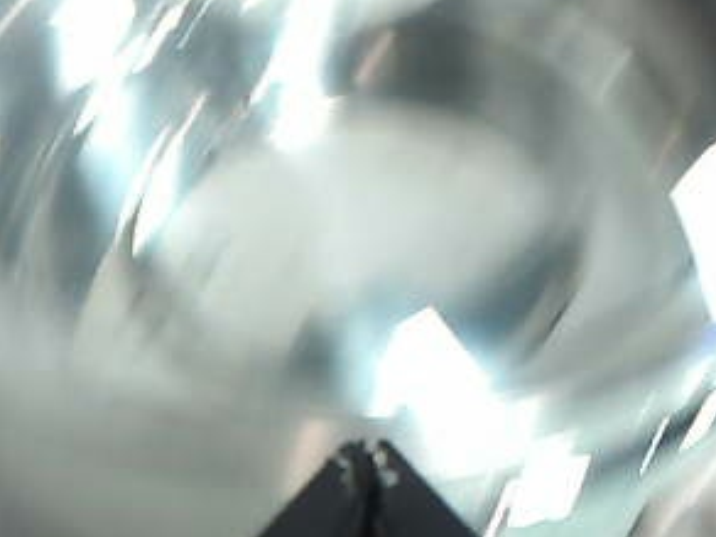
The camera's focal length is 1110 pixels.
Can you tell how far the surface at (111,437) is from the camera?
19.5 cm

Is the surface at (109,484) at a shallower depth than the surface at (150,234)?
yes

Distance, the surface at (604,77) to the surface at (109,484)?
20.3 cm

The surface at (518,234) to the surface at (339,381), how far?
7.8 cm

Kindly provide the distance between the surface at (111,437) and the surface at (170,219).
17.9 cm

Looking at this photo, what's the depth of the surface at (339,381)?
34.0 cm

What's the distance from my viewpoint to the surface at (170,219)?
36.7 cm

